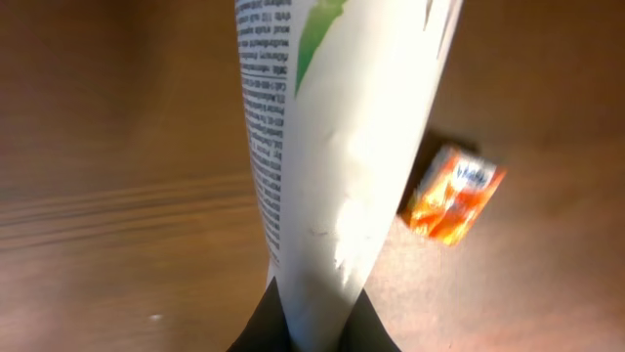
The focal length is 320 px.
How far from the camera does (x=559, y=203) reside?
0.999 feet

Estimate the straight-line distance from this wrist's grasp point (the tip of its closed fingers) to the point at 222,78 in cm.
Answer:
16.6

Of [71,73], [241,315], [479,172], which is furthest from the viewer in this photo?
[241,315]

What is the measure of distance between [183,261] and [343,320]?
23.1cm

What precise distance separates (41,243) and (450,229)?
1.057 ft

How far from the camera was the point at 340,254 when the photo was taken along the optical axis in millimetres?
71

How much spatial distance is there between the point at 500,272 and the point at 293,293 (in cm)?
33.3

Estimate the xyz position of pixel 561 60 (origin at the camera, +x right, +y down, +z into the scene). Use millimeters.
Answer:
(198, -91, 248)

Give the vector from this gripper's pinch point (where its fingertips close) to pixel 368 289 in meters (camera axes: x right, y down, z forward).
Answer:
(0.058, 0.077, 0.214)

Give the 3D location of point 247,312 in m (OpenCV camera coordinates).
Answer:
(-0.058, 0.128, 0.294)

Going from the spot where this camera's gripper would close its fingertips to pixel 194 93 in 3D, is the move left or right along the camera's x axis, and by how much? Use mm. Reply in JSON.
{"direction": "left", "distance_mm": 78}

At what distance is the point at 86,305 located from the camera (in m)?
0.265

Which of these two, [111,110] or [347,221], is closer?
[347,221]

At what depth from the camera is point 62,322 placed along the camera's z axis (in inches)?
10.50

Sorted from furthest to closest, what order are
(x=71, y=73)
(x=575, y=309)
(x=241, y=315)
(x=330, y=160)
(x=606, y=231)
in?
1. (x=575, y=309)
2. (x=606, y=231)
3. (x=241, y=315)
4. (x=71, y=73)
5. (x=330, y=160)

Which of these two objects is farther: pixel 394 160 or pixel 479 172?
pixel 479 172

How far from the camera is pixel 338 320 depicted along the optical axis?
2.57 inches

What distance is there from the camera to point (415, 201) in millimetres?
260

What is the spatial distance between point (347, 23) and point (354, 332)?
57mm

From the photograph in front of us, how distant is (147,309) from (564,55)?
404mm

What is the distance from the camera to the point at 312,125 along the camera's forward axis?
6.3cm

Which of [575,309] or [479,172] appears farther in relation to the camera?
[575,309]

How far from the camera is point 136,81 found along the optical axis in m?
0.207

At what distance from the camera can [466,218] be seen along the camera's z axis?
0.261m

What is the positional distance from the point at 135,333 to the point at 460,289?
1.044 ft

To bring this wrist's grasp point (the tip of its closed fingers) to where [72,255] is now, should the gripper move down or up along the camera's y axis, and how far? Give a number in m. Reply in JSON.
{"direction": "down", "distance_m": 0.028}

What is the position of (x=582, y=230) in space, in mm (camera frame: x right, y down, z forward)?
(281, 57, 323)
